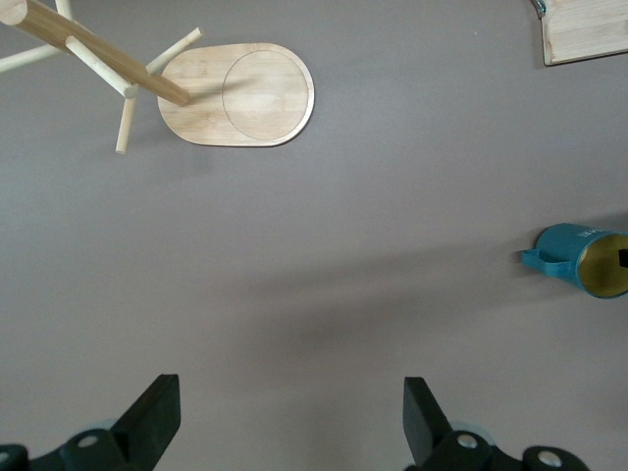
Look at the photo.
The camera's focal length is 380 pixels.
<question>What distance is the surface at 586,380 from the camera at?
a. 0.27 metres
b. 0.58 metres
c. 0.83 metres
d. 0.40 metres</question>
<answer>b.</answer>
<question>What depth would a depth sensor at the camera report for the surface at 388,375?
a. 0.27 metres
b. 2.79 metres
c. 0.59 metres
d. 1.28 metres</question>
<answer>c.</answer>
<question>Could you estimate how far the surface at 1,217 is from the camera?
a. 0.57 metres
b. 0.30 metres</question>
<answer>a.</answer>
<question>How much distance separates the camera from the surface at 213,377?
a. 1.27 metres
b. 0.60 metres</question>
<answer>b.</answer>
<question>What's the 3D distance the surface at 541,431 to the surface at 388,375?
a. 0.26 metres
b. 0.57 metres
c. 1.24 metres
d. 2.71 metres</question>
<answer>a.</answer>
